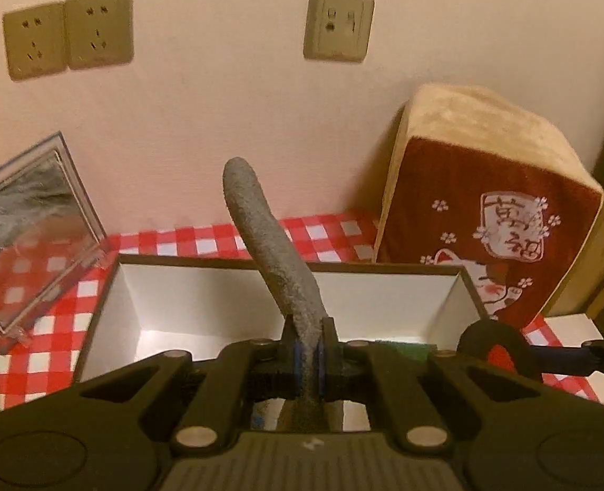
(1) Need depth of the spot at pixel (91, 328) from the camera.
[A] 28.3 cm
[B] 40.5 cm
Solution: A
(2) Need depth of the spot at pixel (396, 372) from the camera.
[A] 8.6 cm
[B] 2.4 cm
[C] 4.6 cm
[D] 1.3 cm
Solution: A
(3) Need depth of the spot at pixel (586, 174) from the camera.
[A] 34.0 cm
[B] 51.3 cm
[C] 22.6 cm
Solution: A
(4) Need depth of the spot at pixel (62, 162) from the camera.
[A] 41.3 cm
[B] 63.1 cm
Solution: A
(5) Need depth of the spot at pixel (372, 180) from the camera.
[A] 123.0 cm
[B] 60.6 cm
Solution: B
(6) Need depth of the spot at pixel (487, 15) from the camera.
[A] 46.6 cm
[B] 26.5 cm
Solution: A
